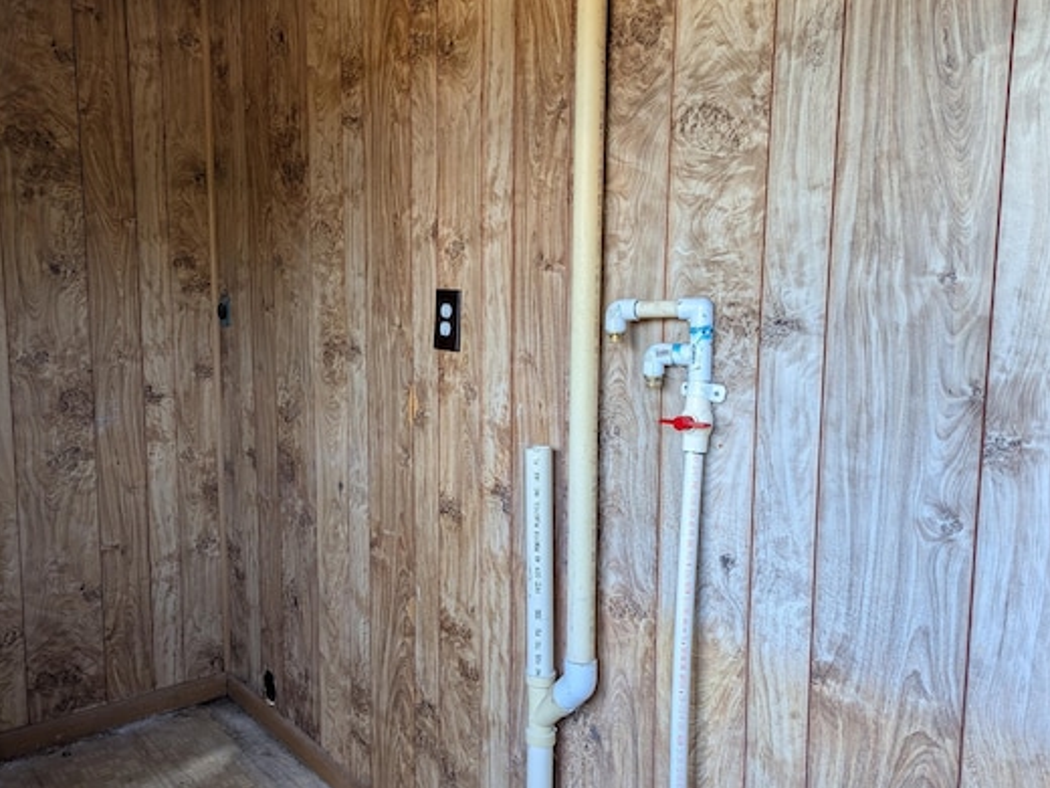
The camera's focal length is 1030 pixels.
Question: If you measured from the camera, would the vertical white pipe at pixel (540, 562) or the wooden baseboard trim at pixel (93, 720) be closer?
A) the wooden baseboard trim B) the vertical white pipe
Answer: B

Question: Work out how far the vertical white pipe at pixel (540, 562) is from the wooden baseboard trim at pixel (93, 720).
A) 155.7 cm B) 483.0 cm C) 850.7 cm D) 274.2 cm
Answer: A

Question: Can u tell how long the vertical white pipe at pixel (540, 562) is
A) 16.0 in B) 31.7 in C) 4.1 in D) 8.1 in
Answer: A

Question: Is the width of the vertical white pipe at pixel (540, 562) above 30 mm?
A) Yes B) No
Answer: A

